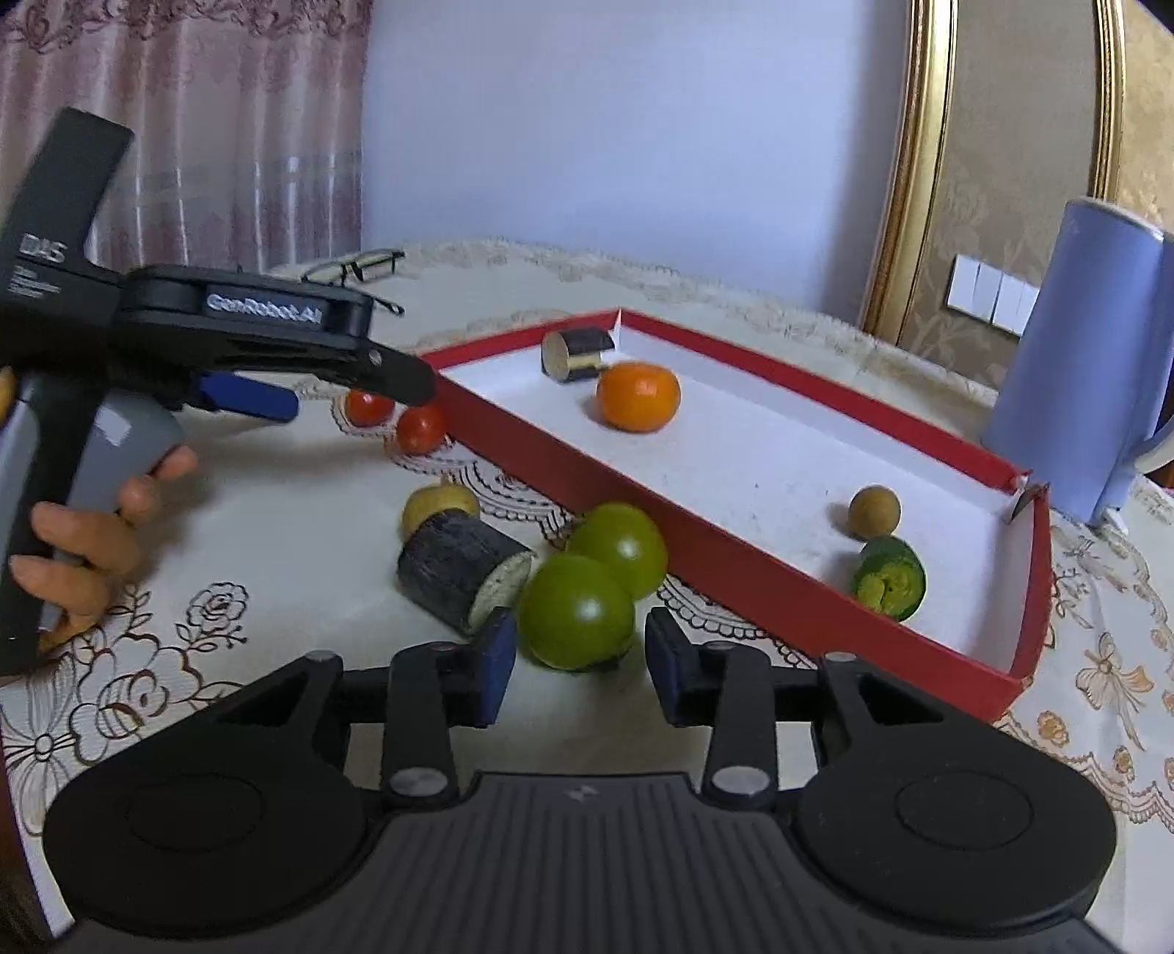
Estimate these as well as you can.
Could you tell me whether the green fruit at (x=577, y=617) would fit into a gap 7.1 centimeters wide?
Yes.
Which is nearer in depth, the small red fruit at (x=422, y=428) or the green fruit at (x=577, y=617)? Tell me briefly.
The green fruit, it seems.
